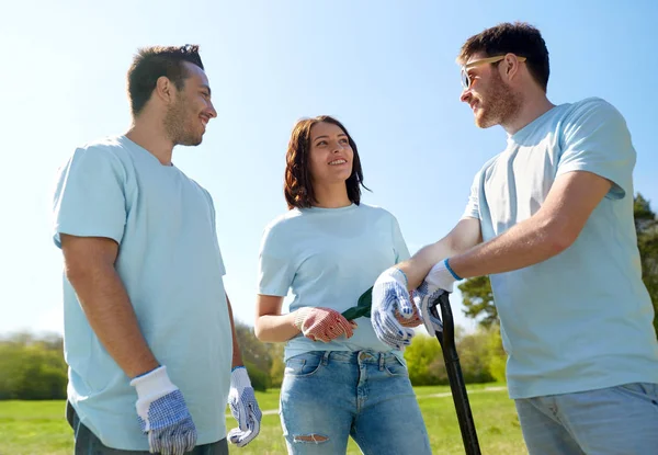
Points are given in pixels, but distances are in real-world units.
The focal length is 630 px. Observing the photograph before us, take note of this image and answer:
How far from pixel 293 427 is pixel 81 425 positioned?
0.95 metres

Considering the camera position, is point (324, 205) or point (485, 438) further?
point (485, 438)

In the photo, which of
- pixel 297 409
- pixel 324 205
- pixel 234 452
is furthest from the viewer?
pixel 234 452

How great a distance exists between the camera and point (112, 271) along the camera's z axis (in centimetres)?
194

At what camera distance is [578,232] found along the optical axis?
2068 mm

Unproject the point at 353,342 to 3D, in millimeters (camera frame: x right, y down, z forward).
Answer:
(107, 497, 2717)

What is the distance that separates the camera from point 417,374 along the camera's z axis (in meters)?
19.3

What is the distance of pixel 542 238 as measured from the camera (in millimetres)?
2049

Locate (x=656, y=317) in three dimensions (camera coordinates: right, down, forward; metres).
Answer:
(10.09, 2.77, 19.41)

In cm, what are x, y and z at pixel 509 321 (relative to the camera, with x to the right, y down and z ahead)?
(67, 35, 234)

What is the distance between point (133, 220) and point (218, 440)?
0.81m

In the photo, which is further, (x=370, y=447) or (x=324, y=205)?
(x=324, y=205)

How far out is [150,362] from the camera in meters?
1.92

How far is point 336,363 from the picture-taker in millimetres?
2688

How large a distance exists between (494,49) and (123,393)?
6.38ft

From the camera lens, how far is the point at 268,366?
15797 millimetres

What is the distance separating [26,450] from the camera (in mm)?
14516

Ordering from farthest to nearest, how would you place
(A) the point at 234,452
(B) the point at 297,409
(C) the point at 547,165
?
(A) the point at 234,452 > (B) the point at 297,409 > (C) the point at 547,165

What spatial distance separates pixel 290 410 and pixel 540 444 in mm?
1009

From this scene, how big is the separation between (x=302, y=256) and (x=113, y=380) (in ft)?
3.91

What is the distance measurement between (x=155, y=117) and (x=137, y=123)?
0.22ft

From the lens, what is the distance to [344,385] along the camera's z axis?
105 inches

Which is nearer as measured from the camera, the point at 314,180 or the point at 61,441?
the point at 314,180
